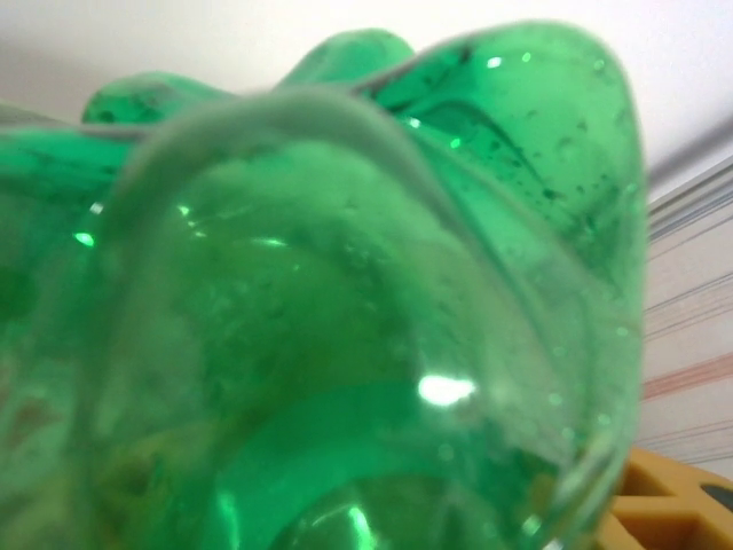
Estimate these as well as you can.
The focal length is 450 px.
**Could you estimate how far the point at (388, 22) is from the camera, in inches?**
14.5 in or so.

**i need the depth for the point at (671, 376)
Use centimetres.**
Roughly 71.9 cm.

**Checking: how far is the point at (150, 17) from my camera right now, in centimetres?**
About 31.4 cm.

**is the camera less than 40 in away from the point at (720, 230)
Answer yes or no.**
yes

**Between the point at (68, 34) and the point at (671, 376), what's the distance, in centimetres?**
Looks like 88.6 cm.

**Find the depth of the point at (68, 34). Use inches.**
Approximately 12.2 in.

